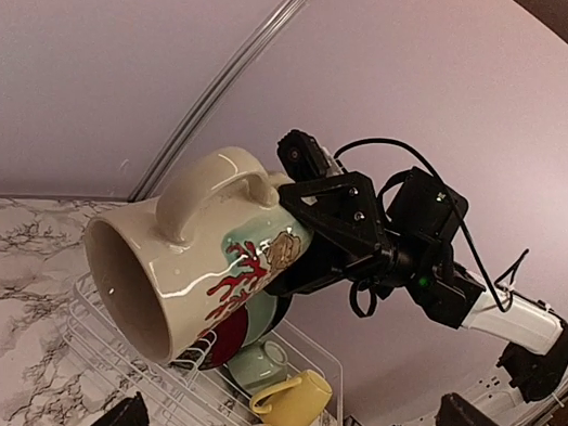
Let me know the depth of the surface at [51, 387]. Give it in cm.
I'd estimate 33.2 cm.
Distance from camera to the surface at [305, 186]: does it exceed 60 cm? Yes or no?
no
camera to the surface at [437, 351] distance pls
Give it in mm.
663 mm.
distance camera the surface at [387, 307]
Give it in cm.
Somewhere near 69.9 cm.
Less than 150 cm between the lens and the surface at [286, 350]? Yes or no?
yes
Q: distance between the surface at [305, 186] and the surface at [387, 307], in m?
The distance is about 0.529 m.
